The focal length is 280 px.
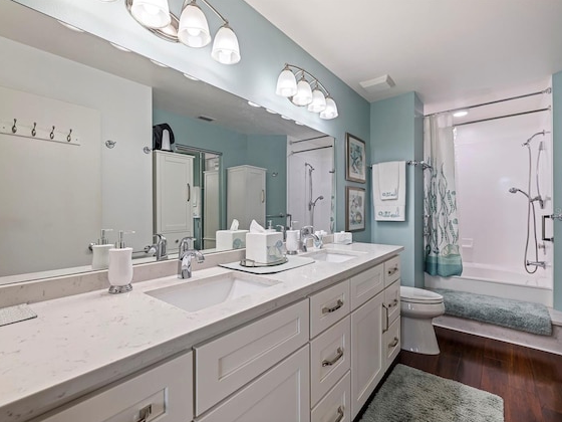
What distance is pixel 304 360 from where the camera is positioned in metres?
1.02

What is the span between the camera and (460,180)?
4.05 metres

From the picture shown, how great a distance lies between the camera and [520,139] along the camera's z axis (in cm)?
358

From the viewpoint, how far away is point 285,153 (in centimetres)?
195

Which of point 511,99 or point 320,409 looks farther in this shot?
point 511,99

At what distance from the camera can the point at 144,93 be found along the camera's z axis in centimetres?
113

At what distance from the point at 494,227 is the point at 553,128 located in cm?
171

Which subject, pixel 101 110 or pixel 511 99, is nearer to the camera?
pixel 101 110

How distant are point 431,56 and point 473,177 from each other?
2.42 metres

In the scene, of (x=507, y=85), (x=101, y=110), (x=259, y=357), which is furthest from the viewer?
(x=507, y=85)

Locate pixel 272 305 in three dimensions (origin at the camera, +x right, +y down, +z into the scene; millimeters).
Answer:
(-30, 302, 876)

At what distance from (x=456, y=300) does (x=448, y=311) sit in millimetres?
132

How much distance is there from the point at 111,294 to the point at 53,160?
1.59ft

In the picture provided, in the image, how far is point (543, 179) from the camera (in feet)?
11.0

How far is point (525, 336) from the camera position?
7.92 ft

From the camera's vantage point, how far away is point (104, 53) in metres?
0.99

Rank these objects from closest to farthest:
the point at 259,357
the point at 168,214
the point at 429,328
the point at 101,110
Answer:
1. the point at 259,357
2. the point at 101,110
3. the point at 168,214
4. the point at 429,328

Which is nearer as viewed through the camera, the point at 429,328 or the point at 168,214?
the point at 168,214

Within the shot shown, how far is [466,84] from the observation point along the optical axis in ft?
8.80

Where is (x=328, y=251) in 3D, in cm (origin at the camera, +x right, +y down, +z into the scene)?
(34, 30, 202)

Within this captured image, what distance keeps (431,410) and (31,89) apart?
2.33 metres

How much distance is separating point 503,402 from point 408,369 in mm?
513

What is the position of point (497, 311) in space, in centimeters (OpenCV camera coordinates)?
(192, 90, 254)
